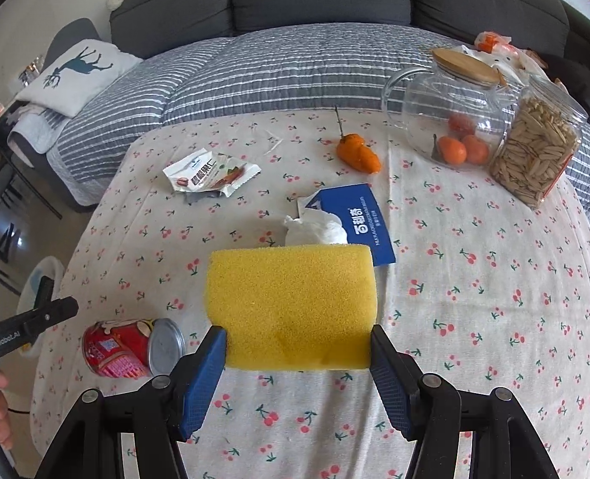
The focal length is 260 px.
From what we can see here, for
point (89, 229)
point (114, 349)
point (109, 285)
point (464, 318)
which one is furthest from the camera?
point (89, 229)

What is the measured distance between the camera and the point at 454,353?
6.30 inches

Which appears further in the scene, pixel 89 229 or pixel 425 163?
pixel 89 229

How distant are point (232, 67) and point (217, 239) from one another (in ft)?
1.18

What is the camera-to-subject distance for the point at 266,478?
0.421 ft

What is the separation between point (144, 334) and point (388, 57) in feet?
1.61

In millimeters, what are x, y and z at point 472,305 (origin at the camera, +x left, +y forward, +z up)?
(-149, 178, -52)

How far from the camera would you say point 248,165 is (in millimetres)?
287

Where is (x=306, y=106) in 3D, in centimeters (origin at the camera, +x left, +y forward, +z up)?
(-1.8, 37.4, 20.9)

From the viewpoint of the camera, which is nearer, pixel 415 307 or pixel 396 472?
pixel 396 472

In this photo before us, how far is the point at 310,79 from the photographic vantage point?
0.36m

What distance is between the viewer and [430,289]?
191 millimetres

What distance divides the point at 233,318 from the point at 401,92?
1.248 ft

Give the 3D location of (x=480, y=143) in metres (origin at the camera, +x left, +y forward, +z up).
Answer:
(-0.214, 0.236, 0.118)

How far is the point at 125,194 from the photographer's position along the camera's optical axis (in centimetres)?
33.0

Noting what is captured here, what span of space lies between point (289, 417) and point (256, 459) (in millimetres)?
43

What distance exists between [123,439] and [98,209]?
12.98 inches

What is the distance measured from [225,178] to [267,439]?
264 millimetres

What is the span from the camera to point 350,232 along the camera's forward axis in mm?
206

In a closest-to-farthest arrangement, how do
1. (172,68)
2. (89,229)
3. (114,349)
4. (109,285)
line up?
(114,349) → (109,285) → (89,229) → (172,68)

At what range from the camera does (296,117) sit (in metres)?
0.35

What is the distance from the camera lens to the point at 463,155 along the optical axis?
0.810 ft

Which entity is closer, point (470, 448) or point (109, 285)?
point (470, 448)
